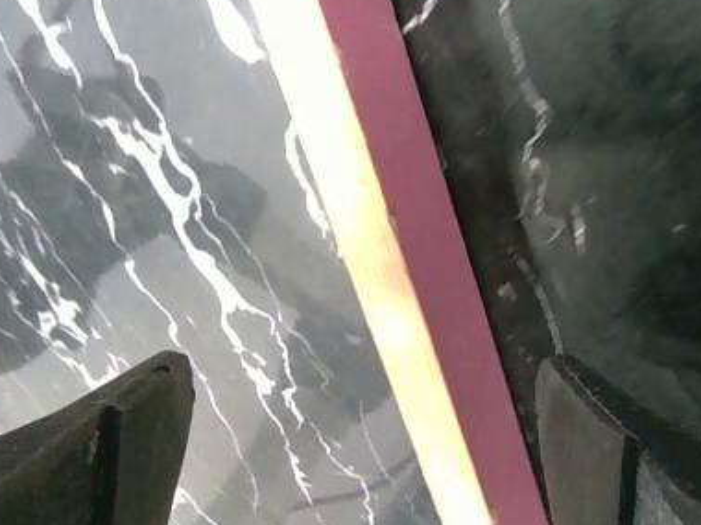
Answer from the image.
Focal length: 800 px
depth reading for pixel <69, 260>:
276 mm
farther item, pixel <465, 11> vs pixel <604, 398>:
pixel <465, 11>
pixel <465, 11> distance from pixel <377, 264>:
49 mm
